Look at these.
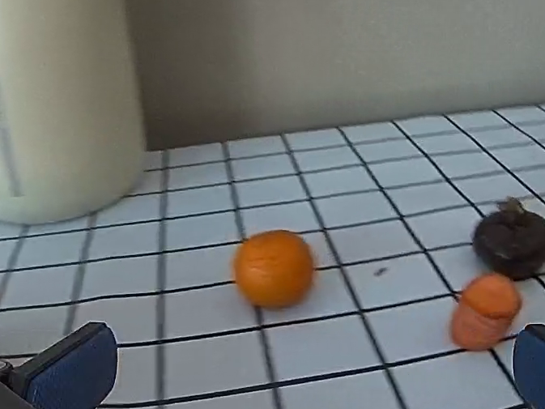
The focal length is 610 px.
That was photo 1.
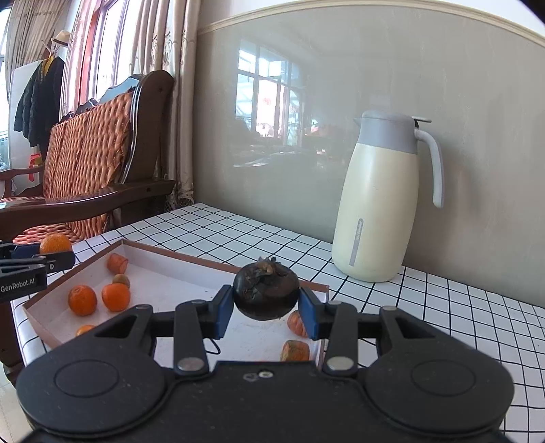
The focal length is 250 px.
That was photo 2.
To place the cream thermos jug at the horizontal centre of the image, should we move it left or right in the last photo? left
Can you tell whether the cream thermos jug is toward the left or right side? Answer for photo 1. left
